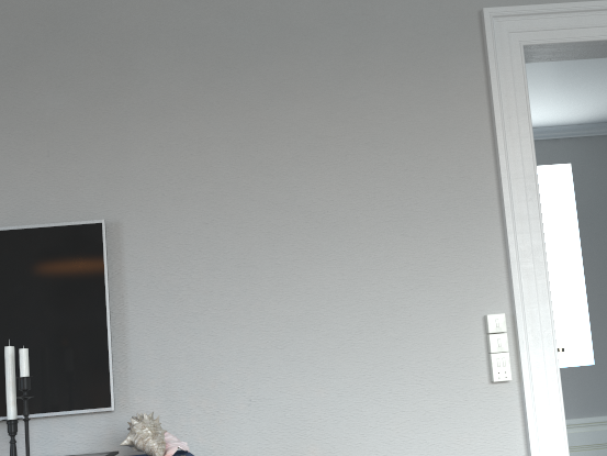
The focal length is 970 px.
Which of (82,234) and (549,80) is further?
(549,80)

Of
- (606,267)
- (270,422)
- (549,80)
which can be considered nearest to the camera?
(270,422)

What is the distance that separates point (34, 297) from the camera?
3.14 m

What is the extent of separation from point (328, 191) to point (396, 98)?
40cm

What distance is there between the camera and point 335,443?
10.3 feet

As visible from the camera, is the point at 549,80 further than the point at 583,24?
Yes

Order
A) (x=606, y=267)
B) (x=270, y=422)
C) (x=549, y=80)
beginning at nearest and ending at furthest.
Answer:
(x=270, y=422), (x=549, y=80), (x=606, y=267)

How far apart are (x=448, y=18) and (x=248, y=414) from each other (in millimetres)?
1491

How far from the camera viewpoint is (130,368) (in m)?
3.16

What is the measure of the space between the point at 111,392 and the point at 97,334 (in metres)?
0.19

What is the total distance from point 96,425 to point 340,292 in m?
0.89

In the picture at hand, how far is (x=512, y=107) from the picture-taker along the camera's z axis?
326cm

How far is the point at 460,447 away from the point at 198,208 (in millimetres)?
1156

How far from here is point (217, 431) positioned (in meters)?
3.14

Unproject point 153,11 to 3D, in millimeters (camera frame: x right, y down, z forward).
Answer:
(-507, -731, 3304)

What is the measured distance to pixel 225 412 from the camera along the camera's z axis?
3.15 meters

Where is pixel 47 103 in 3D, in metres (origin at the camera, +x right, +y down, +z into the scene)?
(-0.85, -0.41, 3.26)

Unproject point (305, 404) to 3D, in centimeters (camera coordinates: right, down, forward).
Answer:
(1, 57, 315)

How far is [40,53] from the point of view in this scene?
3.28 metres

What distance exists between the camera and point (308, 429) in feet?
10.3

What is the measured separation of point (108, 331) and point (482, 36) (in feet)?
5.21

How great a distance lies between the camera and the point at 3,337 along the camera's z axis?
3.13 meters

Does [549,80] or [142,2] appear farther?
[549,80]
